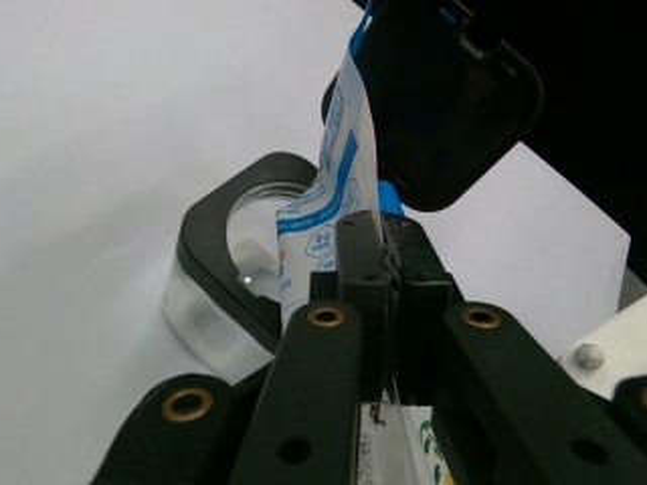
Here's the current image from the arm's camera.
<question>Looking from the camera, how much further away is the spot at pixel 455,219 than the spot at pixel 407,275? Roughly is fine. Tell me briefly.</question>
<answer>Something like 258 millimetres.</answer>
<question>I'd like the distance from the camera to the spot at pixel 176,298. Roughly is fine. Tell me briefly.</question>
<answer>Roughly 190 millimetres from the viewpoint.</answer>
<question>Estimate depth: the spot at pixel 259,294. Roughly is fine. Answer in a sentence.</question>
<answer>The depth is 158 millimetres.</answer>
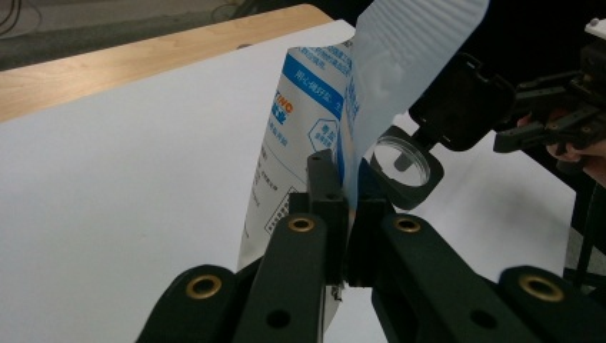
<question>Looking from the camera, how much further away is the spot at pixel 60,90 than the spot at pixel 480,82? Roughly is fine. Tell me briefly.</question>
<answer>Something like 61 millimetres.</answer>
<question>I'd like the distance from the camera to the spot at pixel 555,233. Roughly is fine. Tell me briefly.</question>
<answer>Roughly 416 millimetres from the viewpoint.</answer>
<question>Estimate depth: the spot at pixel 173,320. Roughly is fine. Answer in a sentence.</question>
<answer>The depth is 51 millimetres.</answer>
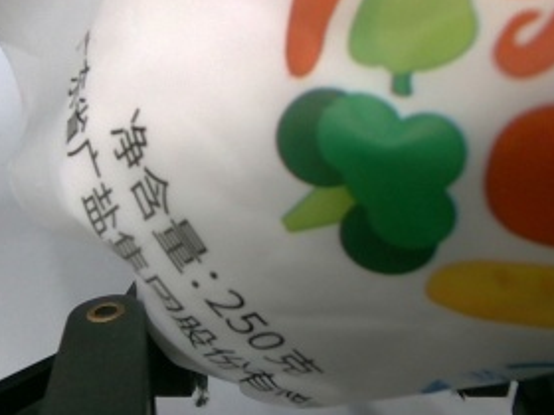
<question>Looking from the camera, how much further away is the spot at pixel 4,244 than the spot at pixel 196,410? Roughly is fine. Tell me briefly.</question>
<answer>Something like 56 millimetres.</answer>
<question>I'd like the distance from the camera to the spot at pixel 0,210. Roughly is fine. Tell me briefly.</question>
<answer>Roughly 194 millimetres from the viewpoint.</answer>
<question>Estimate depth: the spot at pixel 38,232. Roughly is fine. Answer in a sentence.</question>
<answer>The depth is 182 millimetres.</answer>
